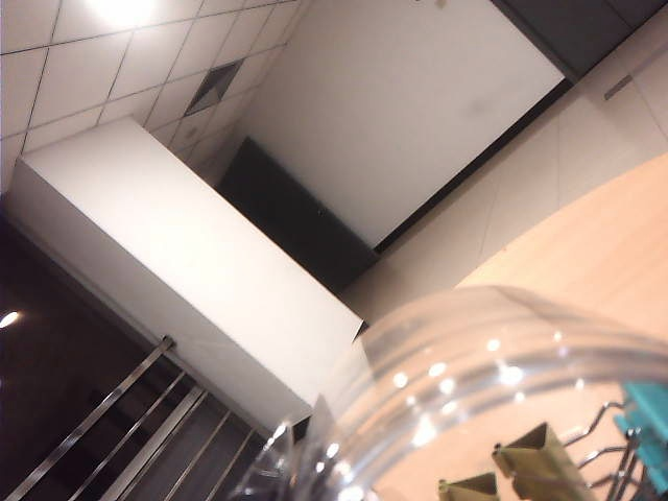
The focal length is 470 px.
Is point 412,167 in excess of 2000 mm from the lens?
Yes
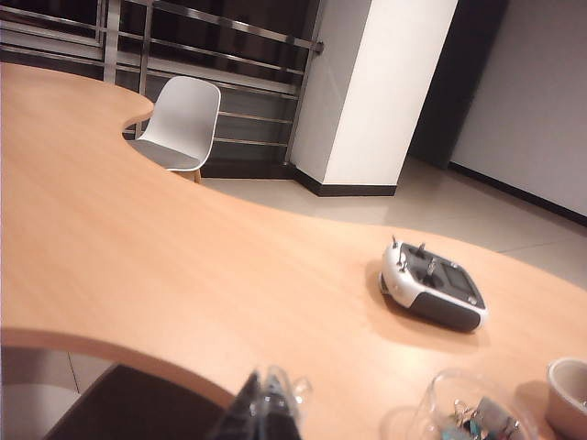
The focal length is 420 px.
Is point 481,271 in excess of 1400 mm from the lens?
No
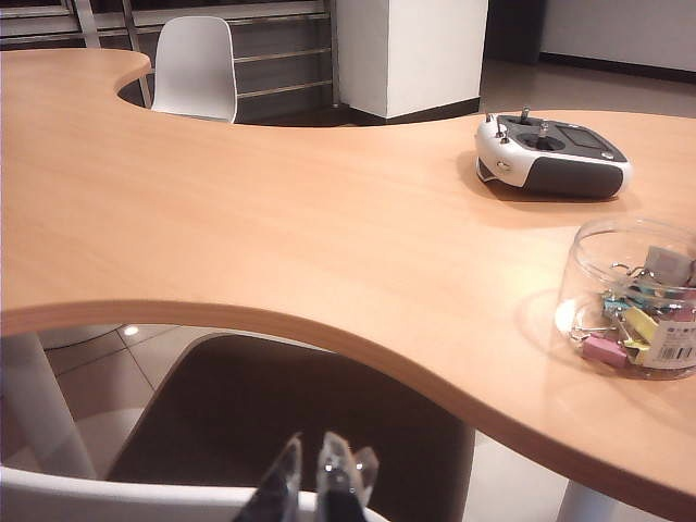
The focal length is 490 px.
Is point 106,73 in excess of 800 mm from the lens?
Yes
